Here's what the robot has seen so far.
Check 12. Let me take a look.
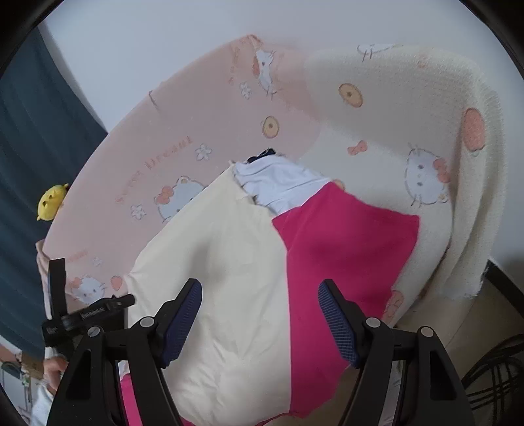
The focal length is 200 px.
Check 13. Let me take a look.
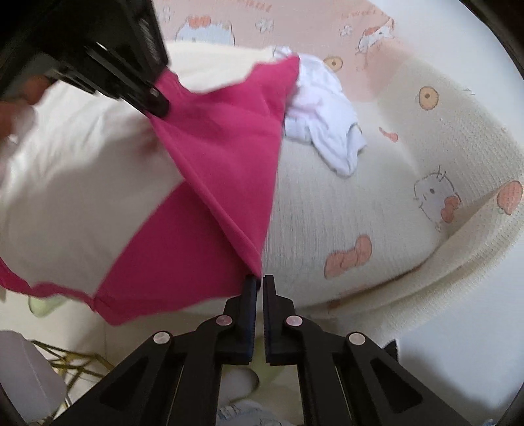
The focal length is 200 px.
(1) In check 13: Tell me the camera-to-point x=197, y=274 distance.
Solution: 13.8 centimeters.
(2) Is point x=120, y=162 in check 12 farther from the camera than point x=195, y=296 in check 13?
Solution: Yep.
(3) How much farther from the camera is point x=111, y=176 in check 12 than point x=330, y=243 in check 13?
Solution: 31.5 centimeters.
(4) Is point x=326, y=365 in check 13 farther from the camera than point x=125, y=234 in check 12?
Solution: Nope.
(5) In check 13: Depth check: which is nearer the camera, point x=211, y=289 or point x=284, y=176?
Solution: Point x=211, y=289.
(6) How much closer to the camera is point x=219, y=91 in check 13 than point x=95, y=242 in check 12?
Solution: 36.1 centimeters.
